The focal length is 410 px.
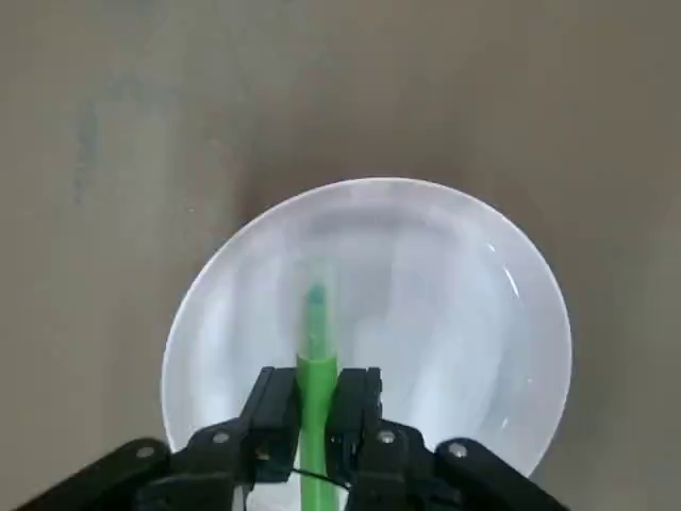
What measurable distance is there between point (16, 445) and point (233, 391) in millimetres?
99

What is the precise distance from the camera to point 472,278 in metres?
0.194

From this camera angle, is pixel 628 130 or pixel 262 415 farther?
pixel 628 130

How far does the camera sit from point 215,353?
0.183 metres

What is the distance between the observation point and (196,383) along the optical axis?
0.183 m

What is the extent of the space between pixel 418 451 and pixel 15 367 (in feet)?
0.586

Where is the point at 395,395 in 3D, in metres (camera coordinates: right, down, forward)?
(0.025, 0.067, 0.202)

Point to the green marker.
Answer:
(316, 330)

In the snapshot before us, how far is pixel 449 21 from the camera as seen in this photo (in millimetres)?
176

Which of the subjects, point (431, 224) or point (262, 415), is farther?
point (431, 224)

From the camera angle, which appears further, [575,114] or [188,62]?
[575,114]

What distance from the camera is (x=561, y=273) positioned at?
0.206 meters

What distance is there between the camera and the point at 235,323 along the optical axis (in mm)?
183

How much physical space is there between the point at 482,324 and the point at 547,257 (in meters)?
0.047

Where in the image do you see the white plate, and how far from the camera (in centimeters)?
[446, 319], 19.8 centimeters

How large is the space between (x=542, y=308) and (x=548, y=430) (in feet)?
0.203

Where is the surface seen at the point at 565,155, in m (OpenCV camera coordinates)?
(0.105, -0.049, 0.194)

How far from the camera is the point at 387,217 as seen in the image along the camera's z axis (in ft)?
0.593

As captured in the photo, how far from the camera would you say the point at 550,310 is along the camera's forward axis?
19.0cm
